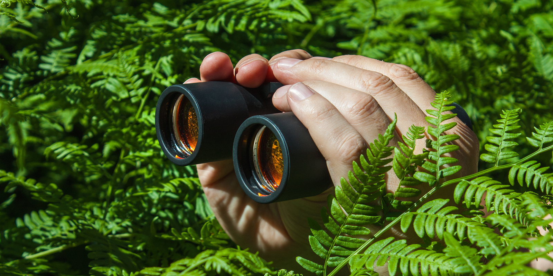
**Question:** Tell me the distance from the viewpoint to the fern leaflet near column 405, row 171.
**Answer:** 20.4 centimeters

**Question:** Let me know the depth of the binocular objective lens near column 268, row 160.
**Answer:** 26.3 centimeters

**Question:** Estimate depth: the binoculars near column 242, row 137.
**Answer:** 24.9 centimeters

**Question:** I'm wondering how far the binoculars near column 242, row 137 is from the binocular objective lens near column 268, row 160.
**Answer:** 2.4 centimeters

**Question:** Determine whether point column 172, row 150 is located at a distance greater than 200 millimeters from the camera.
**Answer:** yes

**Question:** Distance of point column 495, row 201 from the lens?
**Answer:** 19.8 centimeters

